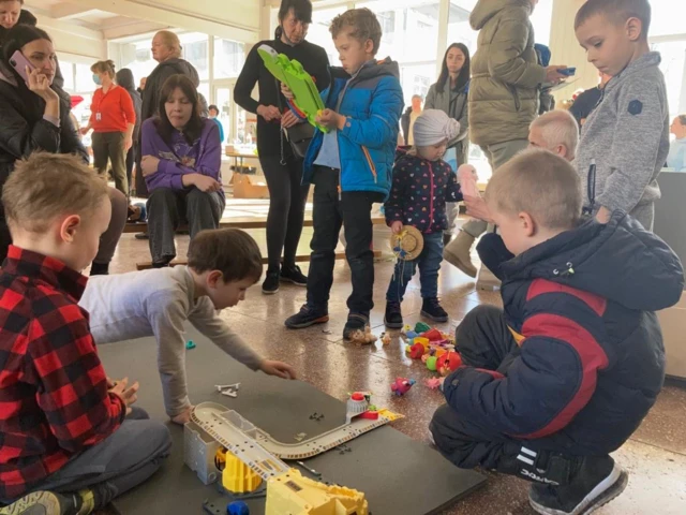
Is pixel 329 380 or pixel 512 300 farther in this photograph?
pixel 329 380

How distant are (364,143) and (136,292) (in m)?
1.16

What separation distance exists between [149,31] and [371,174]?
41.6 feet

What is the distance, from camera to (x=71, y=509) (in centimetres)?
121

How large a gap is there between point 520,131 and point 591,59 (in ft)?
4.01

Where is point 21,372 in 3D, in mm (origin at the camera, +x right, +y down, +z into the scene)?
(-601, 216, 1074)

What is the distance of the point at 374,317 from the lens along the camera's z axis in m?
2.88

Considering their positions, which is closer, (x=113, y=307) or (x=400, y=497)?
(x=400, y=497)

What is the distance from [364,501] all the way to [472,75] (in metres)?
2.81

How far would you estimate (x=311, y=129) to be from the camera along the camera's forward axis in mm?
2812

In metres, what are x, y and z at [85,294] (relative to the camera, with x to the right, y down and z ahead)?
(-0.77, 0.11, 1.71)

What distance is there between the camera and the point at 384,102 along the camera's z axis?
2.41 m

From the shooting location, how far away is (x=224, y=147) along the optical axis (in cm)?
1180

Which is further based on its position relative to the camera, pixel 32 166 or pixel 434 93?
pixel 434 93

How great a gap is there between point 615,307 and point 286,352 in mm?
1411

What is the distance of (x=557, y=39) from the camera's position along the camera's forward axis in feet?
24.6

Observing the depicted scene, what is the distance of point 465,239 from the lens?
3.67 metres

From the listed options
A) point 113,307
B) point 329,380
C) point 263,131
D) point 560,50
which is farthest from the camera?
point 560,50

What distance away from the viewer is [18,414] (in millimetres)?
1104

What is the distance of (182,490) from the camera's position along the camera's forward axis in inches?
52.9

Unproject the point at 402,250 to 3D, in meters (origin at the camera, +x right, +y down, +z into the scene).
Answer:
(0.29, -0.03, 2.76)

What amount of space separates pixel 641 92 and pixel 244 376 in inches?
62.4

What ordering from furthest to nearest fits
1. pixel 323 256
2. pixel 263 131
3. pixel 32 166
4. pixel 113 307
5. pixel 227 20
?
pixel 227 20 → pixel 263 131 → pixel 323 256 → pixel 113 307 → pixel 32 166
